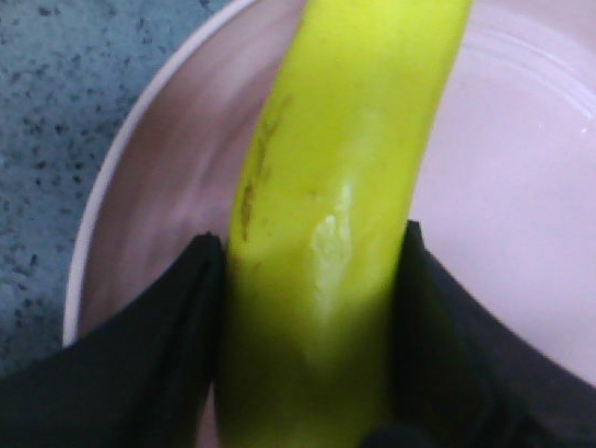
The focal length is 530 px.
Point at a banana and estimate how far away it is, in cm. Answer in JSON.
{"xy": [319, 215], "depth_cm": 10.3}
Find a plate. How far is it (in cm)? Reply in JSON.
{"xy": [540, 202], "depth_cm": 16.5}
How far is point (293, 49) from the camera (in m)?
0.12
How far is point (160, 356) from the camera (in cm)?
7.5
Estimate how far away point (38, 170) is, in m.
0.14
